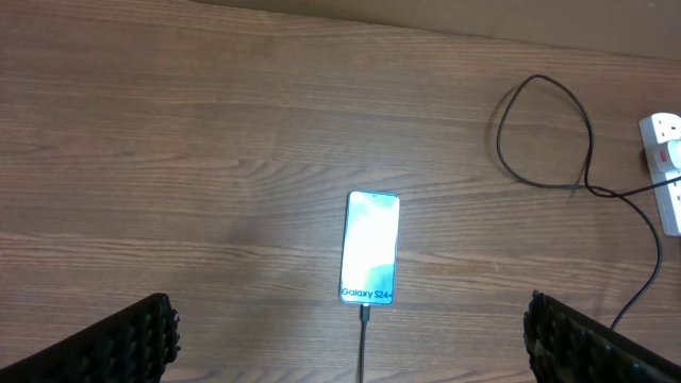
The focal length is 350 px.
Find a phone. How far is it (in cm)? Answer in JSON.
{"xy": [369, 244], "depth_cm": 49.5}
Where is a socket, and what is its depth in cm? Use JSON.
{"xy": [661, 126], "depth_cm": 58.1}
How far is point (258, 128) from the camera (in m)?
0.515
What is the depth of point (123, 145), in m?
0.486
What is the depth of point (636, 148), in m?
0.595
